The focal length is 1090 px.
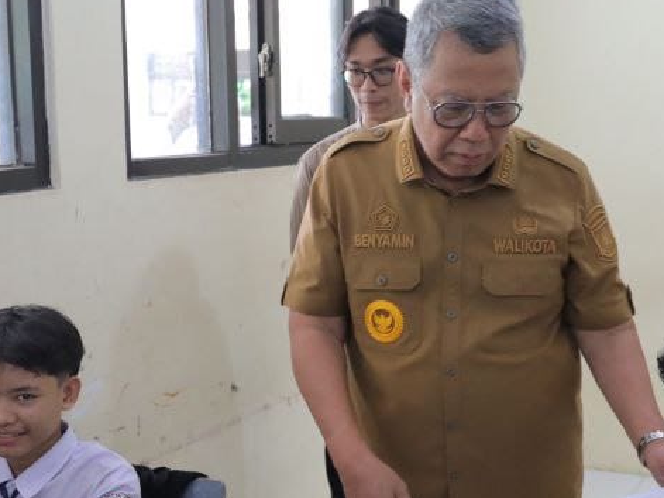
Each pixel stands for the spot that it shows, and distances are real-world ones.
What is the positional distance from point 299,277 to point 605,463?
3082 mm

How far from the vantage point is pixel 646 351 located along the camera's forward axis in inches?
172

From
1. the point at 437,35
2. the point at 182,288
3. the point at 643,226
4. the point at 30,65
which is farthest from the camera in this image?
the point at 643,226

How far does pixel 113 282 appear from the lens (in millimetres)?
2396

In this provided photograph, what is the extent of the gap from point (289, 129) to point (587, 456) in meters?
2.27

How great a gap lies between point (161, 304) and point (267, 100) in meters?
0.74

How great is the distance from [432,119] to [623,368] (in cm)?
54

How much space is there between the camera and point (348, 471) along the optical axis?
5.55 ft

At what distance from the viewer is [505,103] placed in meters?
1.65

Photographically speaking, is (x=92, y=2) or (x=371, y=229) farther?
(x=92, y=2)

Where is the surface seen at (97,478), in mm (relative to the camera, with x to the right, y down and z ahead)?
(-384, 380, 1826)

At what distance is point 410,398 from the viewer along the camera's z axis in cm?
180

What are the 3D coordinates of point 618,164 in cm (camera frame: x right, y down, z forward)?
(114, -34, 429)

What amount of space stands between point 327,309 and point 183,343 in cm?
85

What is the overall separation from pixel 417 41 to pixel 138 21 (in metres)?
1.09

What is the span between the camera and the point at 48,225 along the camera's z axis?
7.26ft

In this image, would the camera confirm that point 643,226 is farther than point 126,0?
Yes

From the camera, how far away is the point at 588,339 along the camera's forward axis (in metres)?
1.86

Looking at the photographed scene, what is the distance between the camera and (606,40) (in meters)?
4.25

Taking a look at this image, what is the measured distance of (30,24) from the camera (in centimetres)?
219

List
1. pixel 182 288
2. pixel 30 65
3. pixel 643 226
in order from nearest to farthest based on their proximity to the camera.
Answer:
pixel 30 65 → pixel 182 288 → pixel 643 226

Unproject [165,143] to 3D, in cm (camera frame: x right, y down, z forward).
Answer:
(-40, -26, 270)

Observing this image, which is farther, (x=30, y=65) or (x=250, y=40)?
(x=250, y=40)
